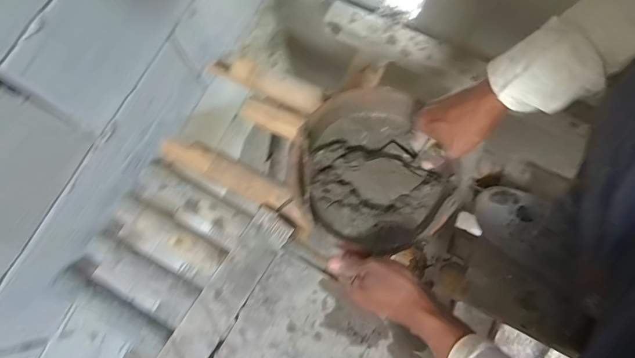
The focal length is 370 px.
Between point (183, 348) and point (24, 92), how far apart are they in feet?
1.456

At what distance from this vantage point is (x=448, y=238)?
2.118 feet

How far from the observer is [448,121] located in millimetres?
430

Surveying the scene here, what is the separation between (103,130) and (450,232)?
617mm

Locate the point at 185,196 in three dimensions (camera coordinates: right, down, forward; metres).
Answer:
(-0.246, 0.033, 0.686)

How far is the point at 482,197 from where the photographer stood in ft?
2.035

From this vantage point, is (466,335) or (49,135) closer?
(466,335)

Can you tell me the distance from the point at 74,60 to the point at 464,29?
722 mm

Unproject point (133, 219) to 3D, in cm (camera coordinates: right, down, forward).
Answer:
(-34.2, 7.5, 68.4)

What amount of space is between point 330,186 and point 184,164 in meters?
0.332

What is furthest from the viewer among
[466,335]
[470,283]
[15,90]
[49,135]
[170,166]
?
[170,166]

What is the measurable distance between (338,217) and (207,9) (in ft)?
1.683

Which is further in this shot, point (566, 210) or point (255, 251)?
point (255, 251)

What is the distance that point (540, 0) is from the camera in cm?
67.0

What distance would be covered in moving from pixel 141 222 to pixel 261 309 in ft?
0.917

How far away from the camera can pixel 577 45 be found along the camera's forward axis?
1.082ft

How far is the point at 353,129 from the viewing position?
23.53 inches

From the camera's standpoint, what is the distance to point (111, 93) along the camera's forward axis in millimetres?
608

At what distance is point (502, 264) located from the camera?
627mm

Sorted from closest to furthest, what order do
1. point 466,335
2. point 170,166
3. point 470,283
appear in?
point 466,335
point 470,283
point 170,166

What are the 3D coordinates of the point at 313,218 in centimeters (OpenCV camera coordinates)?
(-0.5, 5.4, 50.1)

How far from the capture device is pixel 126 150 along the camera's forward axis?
67.2cm

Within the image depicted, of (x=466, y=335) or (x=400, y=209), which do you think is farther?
(x=400, y=209)
